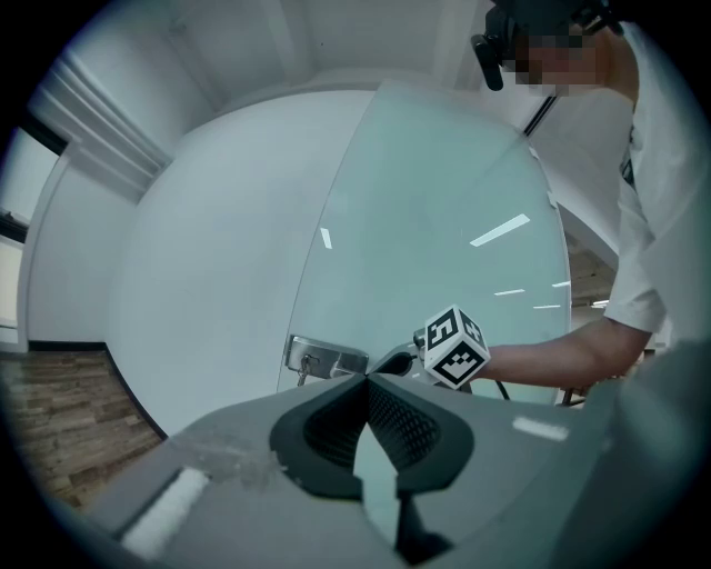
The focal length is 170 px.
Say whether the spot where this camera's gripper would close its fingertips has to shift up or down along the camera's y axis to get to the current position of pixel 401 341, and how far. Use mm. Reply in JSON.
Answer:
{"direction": "down", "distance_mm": 76}

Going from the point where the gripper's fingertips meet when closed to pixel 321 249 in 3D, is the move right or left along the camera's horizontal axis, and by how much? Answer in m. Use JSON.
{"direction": "left", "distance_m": 0.098}

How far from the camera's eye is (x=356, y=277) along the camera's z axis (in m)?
0.399

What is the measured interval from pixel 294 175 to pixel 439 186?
1.461 ft

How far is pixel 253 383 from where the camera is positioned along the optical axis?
35.9cm

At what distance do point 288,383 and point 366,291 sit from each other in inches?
11.68

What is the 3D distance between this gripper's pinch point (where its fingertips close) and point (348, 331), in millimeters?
275

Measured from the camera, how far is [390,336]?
0.378 meters

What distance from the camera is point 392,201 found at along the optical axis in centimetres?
43.2

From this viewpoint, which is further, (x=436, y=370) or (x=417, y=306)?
(x=417, y=306)

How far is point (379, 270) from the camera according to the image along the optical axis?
1.318 ft

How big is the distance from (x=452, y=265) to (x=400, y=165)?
35.2 cm

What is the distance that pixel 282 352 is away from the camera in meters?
0.371

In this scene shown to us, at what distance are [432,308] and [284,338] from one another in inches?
14.42

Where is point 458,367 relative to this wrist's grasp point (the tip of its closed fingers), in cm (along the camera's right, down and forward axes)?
(11.2, 4.3, 6.2)

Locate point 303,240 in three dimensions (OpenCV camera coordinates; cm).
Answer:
(-13.8, -11.7, 40.8)

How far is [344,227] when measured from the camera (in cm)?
41.7

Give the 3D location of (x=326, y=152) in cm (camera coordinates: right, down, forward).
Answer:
(-10.3, -43.3, 45.3)

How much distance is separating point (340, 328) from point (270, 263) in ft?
0.788

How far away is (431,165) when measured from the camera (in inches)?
18.20

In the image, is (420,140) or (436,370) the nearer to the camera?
(436,370)

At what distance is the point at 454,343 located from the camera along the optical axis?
164 mm

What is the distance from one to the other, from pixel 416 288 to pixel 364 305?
13.2 centimetres

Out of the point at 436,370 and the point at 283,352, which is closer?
the point at 436,370

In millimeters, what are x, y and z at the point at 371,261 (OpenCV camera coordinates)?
(34, -61, 405)
